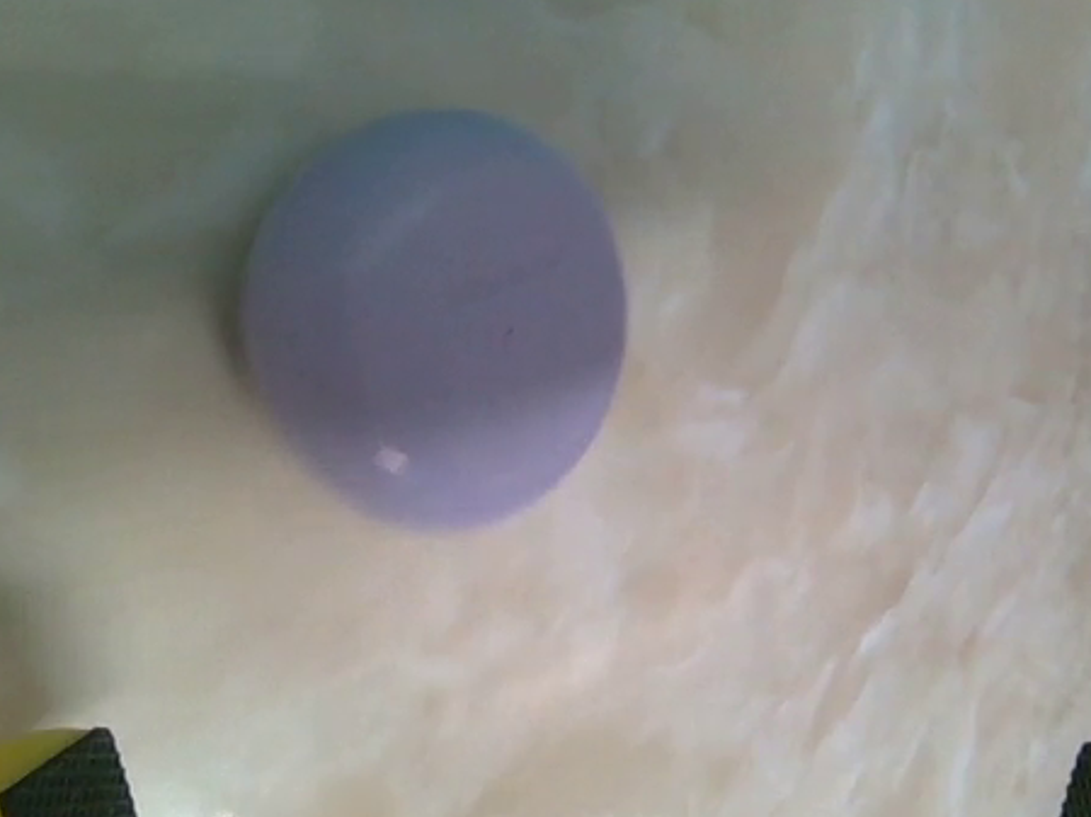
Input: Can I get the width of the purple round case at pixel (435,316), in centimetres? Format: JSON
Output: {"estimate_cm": 4.7}
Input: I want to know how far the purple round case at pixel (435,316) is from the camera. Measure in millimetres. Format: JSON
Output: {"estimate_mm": 101}
